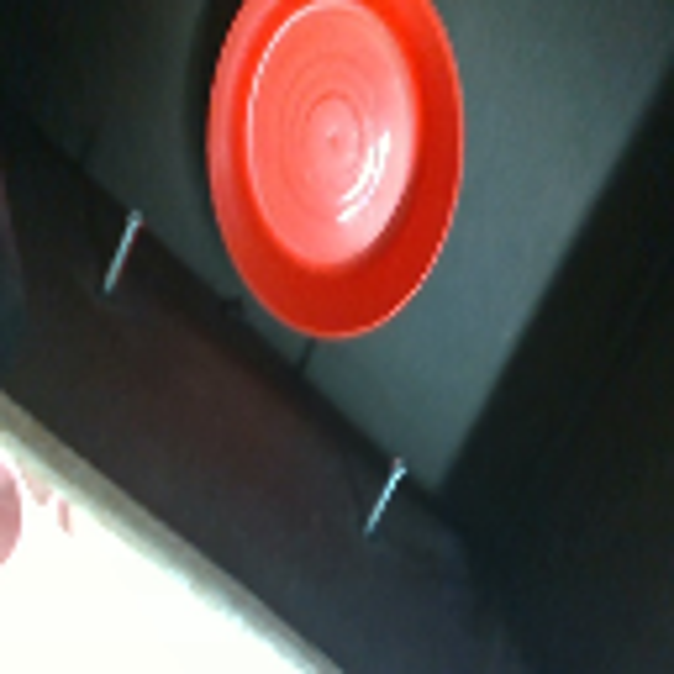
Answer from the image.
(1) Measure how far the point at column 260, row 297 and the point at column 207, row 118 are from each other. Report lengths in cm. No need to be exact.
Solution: 8 centimetres
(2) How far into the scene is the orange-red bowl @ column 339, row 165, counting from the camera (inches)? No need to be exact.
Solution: 13 inches
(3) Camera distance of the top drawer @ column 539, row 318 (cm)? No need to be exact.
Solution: 36 centimetres
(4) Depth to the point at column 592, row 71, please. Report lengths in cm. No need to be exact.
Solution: 34 centimetres
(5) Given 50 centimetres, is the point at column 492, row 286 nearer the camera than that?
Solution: yep
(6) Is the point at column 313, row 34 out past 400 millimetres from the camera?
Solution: nope
